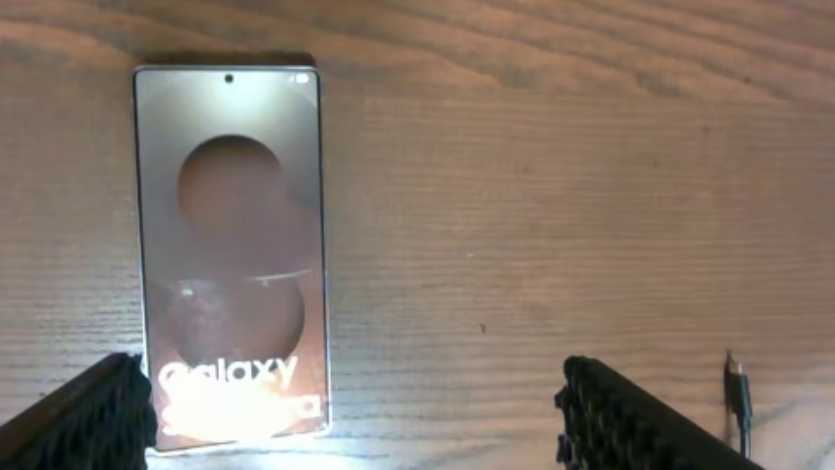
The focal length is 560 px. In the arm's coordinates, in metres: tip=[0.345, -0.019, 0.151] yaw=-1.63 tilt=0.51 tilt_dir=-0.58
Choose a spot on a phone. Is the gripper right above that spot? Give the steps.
Phone: pixel (229, 152)
Going straight down, the gripper lands at: (273, 262)
Error right in the picture ≈ -0.019 m
Error up in the picture ≈ 0.046 m
Picture right, in the arm's axes = (cos(yaw), sin(yaw)) = (cos(-1.63), sin(-1.63)) = (-0.059, -0.998)
Picture up, in the arm's axes = (-sin(yaw), cos(yaw)) = (0.998, -0.059)
Move = error right × picture right + error up × picture up = -0.019 × (-0.059, -0.998) + 0.046 × (0.998, -0.059) = (0.047, 0.016) m
Target = tip + move = (0.345, -0.019) + (0.047, 0.016) = (0.392, -0.003) m
Distance to move = √(0.047² + 0.016²) = 0.050 m
Lined up (within 0.02 m)? 0.050 ≥ 0.02, so no
